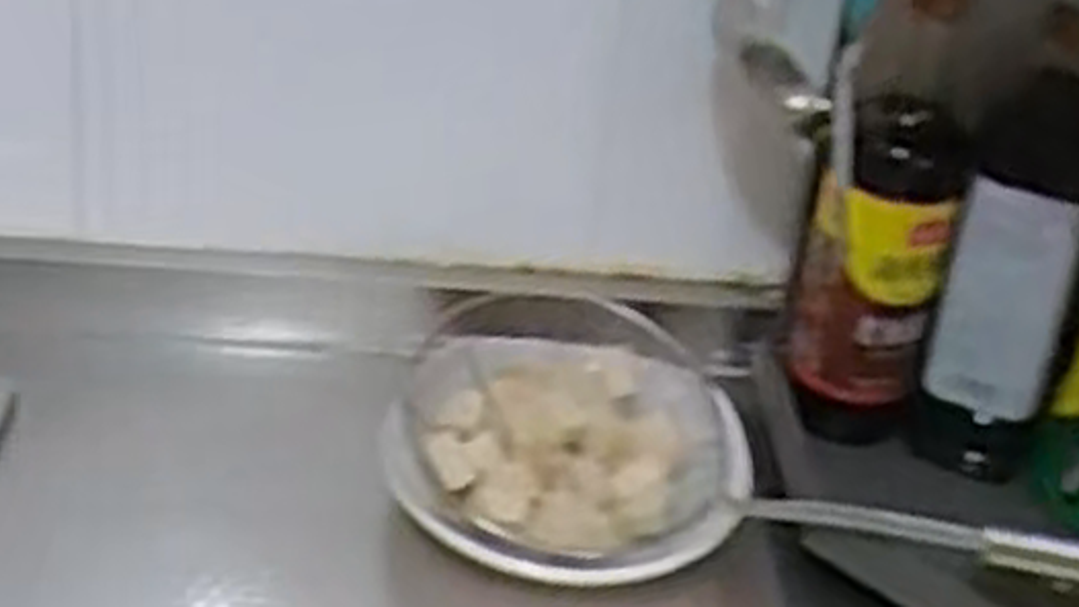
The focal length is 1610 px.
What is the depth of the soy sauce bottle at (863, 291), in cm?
87.8
